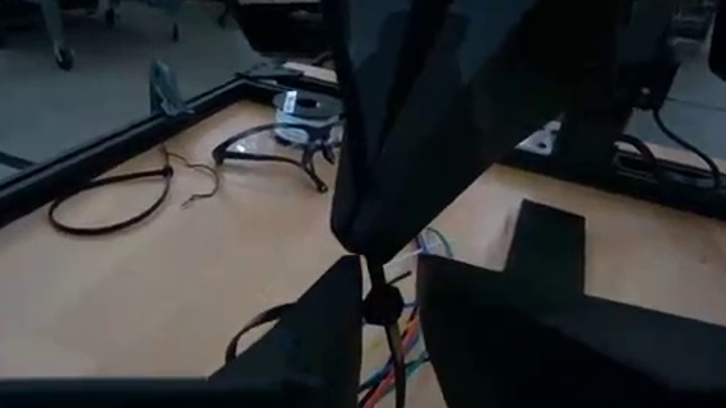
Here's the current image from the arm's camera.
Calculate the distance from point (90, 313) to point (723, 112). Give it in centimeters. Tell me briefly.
Best guess: 418.9 cm.
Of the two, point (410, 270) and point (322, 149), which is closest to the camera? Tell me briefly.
I'd say point (410, 270).
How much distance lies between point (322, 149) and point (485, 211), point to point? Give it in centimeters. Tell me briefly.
~14.7 cm
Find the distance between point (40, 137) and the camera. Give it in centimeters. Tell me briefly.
206.6 cm, roughly.
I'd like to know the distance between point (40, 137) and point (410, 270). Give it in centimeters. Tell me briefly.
228.1 cm or so.
